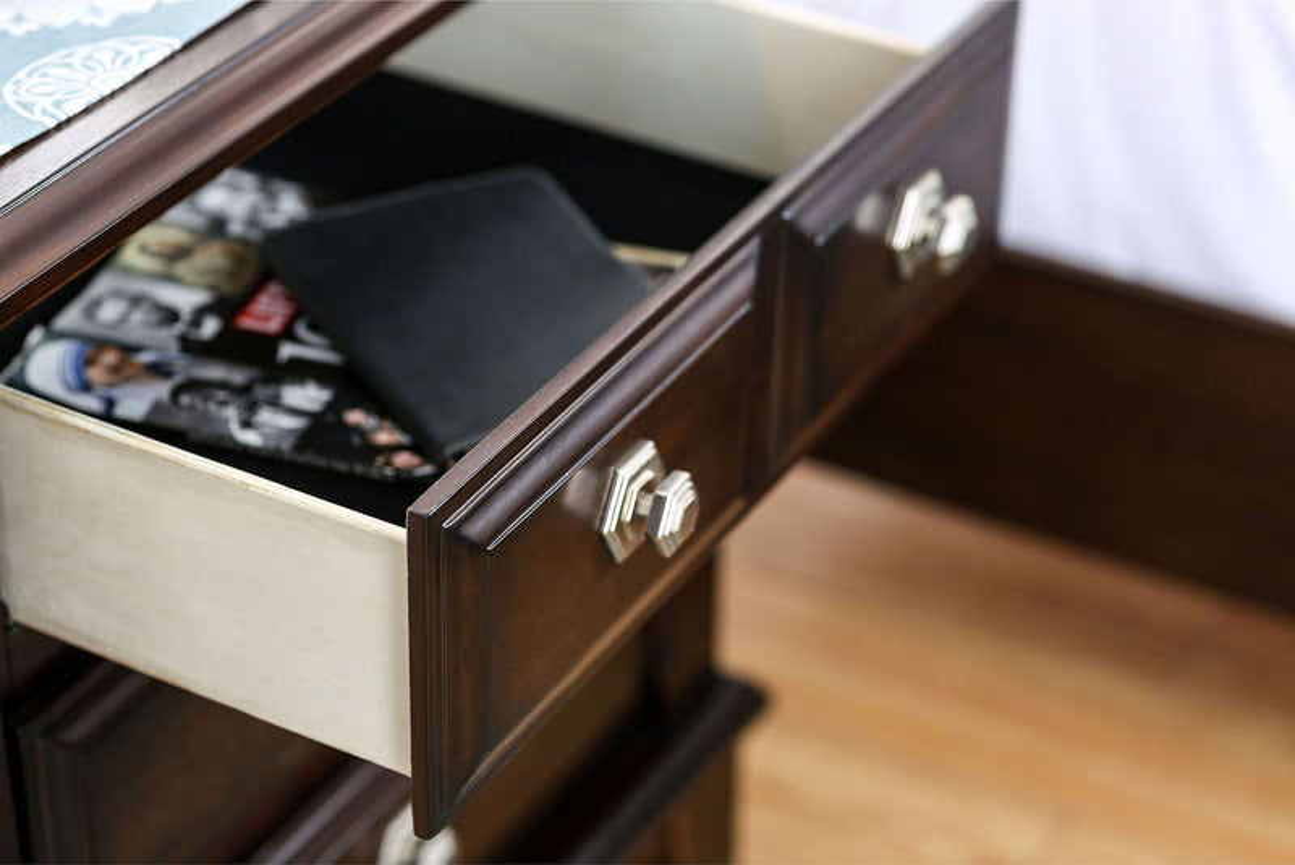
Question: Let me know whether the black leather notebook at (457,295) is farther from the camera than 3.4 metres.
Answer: No

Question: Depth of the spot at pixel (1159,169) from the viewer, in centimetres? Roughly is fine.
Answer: That's 173 centimetres.

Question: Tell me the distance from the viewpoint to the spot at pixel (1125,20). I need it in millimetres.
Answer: Somewhere near 1715 millimetres.

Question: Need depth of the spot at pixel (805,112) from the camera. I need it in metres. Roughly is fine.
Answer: Roughly 1.52 metres.

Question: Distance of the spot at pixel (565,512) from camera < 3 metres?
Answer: Yes

